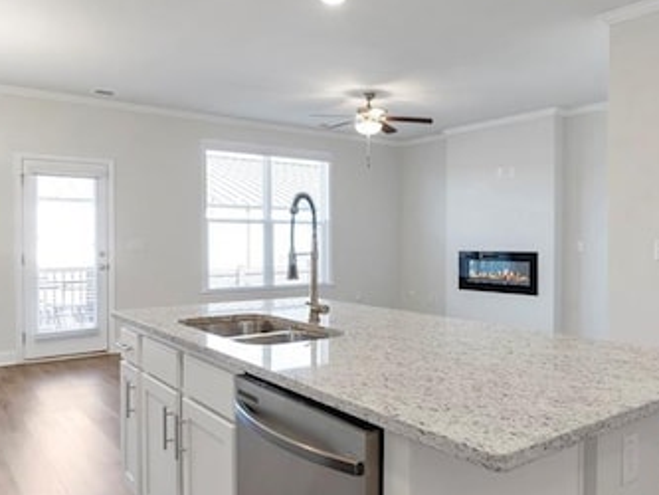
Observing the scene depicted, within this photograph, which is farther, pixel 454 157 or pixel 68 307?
pixel 454 157

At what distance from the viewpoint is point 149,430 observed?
248 cm

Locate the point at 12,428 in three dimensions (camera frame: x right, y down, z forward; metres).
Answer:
(-2.05, 1.17, 3.93)

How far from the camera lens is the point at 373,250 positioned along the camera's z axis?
862 cm

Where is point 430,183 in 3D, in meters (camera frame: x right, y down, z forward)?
(1.47, -0.93, 8.38)

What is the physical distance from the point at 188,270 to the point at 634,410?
6.09m

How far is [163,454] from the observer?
7.71 ft

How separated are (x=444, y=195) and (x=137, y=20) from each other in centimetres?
512

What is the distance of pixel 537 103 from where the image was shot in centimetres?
627

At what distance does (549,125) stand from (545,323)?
2.28 meters

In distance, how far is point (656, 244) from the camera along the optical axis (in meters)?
3.49

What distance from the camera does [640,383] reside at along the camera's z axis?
146cm

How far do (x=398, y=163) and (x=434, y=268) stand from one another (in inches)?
67.8

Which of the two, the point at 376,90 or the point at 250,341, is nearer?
the point at 250,341

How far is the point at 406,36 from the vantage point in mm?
4178

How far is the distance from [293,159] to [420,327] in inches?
226

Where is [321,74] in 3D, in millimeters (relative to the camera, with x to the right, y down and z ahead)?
(-59, -1550, 5209)

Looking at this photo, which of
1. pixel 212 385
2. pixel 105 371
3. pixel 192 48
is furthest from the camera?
pixel 105 371

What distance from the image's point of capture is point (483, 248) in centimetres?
741

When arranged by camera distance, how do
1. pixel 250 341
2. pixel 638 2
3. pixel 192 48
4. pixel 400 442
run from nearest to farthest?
pixel 400 442, pixel 250 341, pixel 638 2, pixel 192 48

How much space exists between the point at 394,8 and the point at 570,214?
155 inches

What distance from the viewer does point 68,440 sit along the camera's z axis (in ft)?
12.1

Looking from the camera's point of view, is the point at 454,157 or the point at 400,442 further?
the point at 454,157
